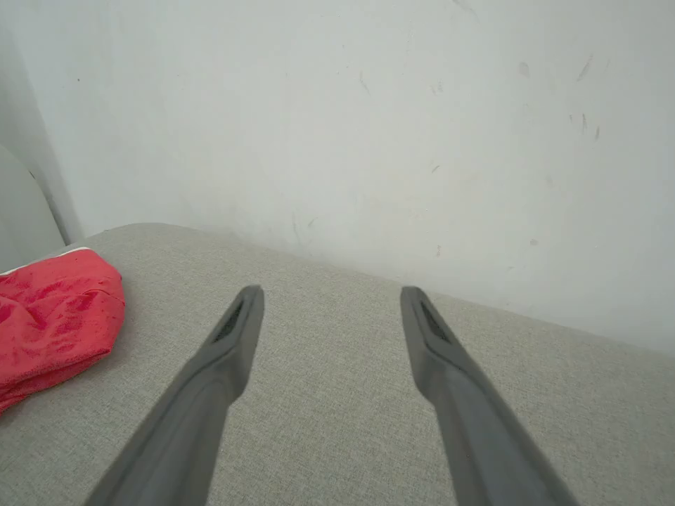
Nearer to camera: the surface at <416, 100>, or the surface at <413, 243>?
The surface at <416, 100>.
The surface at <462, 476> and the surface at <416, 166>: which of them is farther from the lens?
The surface at <416, 166>.
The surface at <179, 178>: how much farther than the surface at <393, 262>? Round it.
13 centimetres.
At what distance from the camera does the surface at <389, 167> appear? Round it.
52 centimetres.
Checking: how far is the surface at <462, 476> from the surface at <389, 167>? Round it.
49 centimetres.
